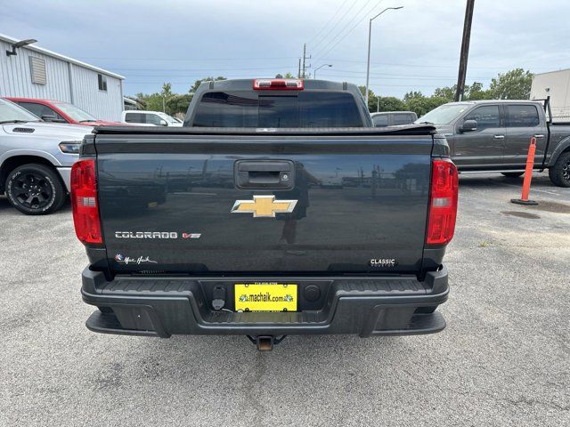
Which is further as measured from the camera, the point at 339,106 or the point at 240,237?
the point at 339,106

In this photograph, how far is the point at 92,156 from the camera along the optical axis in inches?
81.0

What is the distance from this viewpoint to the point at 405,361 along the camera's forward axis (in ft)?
9.17

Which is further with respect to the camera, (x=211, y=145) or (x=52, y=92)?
(x=52, y=92)

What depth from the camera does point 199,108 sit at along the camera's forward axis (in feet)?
11.3

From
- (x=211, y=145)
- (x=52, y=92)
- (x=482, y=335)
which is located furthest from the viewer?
(x=52, y=92)

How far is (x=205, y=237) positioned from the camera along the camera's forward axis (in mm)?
2133

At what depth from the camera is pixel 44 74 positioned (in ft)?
56.5

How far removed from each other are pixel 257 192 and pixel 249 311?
70cm

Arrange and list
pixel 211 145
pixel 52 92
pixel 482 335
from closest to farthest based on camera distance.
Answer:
pixel 211 145 → pixel 482 335 → pixel 52 92

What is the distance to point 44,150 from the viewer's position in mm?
6289

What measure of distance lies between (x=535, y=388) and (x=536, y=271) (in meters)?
2.42

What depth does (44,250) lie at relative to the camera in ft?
16.5

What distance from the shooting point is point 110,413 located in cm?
226

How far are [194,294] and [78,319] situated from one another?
1798mm

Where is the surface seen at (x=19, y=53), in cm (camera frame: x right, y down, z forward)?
(-1033, -621, 1531)

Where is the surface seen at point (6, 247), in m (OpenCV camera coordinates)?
(-3.59, 0.44, 5.09)

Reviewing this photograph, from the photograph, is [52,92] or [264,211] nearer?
[264,211]

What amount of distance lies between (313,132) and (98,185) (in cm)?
116

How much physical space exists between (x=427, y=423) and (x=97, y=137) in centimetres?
237

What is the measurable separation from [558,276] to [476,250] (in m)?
1.01

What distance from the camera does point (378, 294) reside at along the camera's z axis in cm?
209

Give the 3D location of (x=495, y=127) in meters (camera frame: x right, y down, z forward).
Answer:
(5.14, -2.10, 9.62)
